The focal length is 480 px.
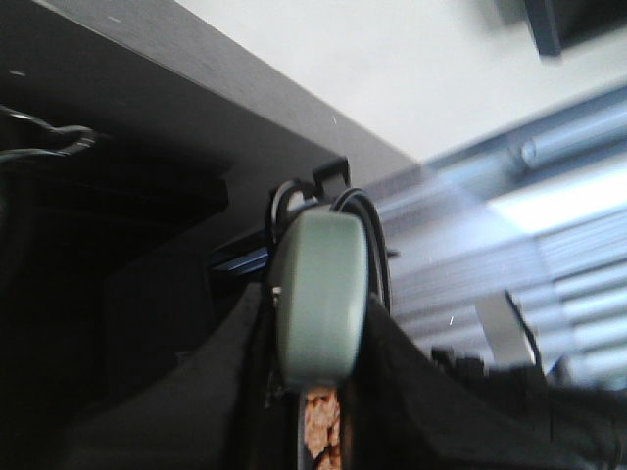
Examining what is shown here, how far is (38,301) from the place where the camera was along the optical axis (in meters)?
0.280

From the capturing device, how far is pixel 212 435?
0.057 meters

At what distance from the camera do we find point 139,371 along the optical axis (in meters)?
0.317

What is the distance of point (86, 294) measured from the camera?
30.5 cm

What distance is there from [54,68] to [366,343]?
0.350m

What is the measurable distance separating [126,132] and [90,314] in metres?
0.154

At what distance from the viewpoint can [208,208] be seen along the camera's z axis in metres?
0.434

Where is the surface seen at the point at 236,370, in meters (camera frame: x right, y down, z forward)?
(-0.013, 0.026, 0.079)

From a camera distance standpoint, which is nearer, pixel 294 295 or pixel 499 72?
pixel 294 295

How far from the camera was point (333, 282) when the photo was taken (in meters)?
0.098

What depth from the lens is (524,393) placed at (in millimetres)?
330

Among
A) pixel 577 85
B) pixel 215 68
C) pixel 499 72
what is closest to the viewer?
pixel 215 68

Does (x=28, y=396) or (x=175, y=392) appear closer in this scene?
(x=175, y=392)

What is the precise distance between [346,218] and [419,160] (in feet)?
3.481

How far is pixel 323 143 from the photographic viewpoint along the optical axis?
716 millimetres

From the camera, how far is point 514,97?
0.923 metres

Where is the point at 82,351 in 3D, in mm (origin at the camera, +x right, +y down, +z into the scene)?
(-140, 83, 292)

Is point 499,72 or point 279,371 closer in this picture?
point 279,371

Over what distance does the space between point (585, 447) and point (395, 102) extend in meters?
0.631

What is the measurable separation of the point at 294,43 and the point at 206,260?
1.145 ft

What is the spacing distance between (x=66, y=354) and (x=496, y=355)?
26.6cm

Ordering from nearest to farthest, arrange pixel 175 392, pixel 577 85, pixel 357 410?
1. pixel 175 392
2. pixel 357 410
3. pixel 577 85

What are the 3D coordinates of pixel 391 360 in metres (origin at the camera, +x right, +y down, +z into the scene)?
(0.014, 0.026, 0.085)
